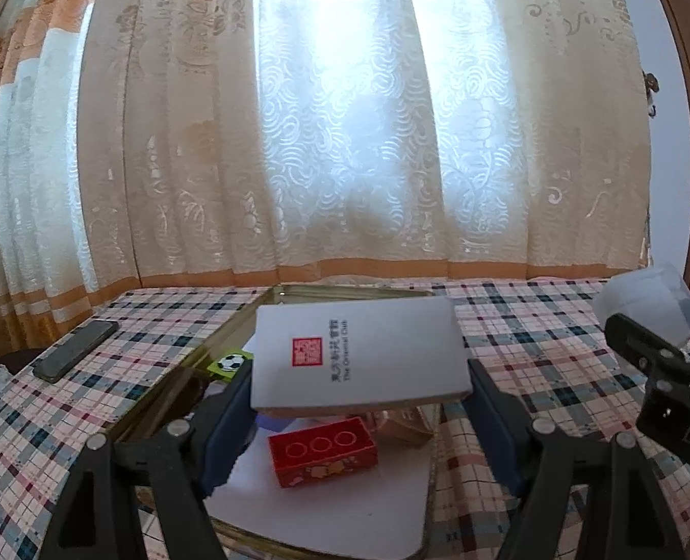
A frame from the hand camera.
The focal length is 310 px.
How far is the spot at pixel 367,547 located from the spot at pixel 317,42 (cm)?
Best guess: 60.0 centimetres.

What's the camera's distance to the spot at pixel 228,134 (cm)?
Depth: 42.6 centimetres.

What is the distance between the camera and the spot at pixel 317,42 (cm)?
That's 40.0 centimetres.

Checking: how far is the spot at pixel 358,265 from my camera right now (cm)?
52.6 centimetres, roughly.

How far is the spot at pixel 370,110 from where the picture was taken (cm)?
Estimated at 42.3 centimetres.

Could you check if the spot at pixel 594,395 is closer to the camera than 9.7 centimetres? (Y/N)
N.

